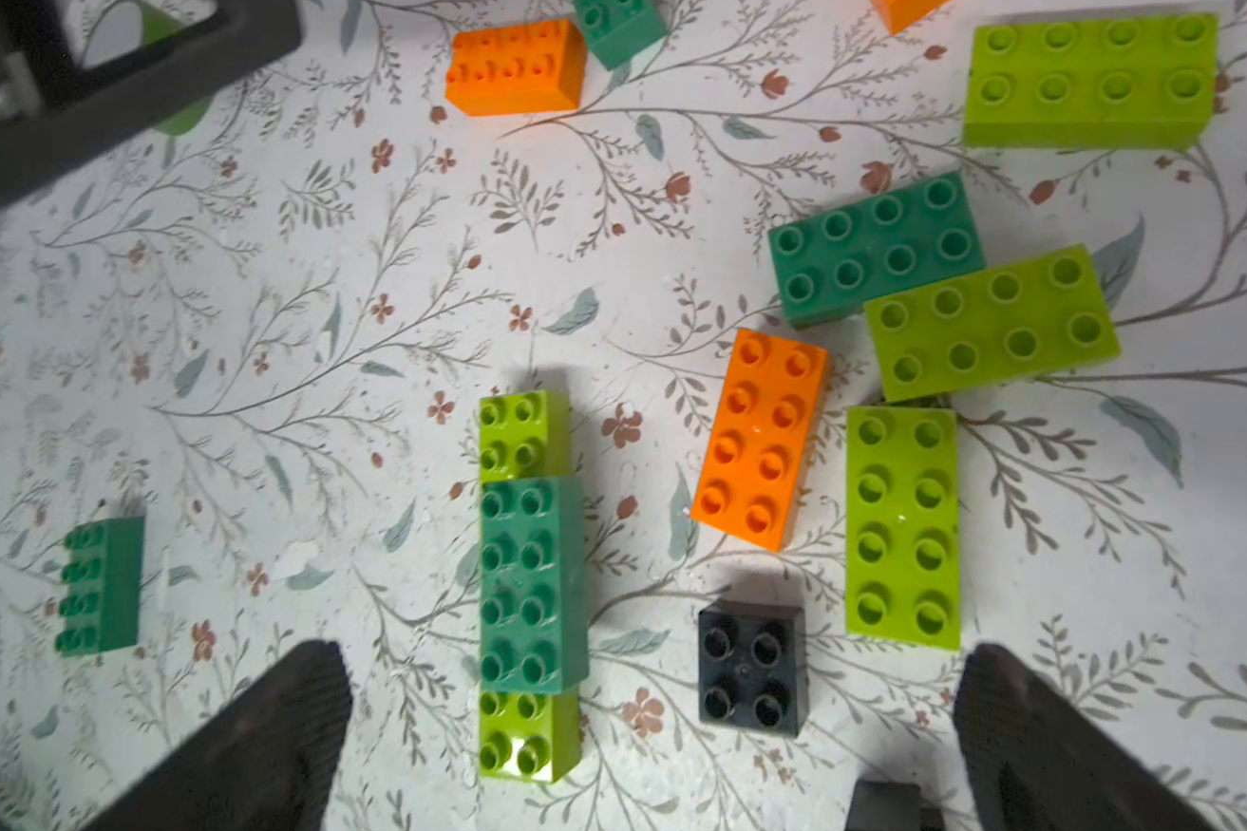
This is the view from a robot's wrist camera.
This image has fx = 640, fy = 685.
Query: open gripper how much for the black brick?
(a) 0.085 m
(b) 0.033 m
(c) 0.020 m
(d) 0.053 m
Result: (b)
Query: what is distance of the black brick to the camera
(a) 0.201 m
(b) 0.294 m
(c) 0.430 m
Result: (a)
